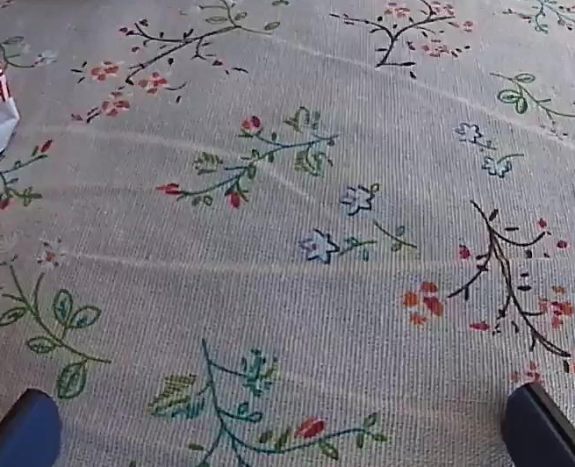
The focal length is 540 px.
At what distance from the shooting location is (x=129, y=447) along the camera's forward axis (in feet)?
0.344

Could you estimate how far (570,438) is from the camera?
0.270 ft

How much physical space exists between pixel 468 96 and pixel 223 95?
8.0 centimetres

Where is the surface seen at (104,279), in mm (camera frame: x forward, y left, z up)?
(129, 46, -11)

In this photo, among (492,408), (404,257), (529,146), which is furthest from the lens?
(529,146)

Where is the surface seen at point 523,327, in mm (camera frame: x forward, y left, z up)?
(120, -57, -23)

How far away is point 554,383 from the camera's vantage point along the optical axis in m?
0.111

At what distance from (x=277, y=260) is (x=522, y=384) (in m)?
0.066

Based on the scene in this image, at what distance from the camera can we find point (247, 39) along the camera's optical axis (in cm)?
18.4

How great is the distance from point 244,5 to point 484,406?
0.543 ft

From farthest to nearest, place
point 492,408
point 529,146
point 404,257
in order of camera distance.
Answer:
1. point 529,146
2. point 404,257
3. point 492,408

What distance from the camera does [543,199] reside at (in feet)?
0.467

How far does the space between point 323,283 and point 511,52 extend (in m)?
0.122

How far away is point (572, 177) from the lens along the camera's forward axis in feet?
0.482

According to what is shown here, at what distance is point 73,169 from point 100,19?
0.081 metres

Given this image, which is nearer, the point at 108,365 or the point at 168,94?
the point at 108,365

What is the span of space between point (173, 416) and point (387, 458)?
1.82 inches

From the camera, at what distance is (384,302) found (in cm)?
12.5

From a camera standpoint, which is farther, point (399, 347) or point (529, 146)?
point (529, 146)

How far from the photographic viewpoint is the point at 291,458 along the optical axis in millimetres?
104

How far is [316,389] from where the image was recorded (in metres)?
0.113

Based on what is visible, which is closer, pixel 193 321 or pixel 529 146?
pixel 193 321

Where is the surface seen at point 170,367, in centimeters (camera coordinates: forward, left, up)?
(11.6, 2.6, -3.0)
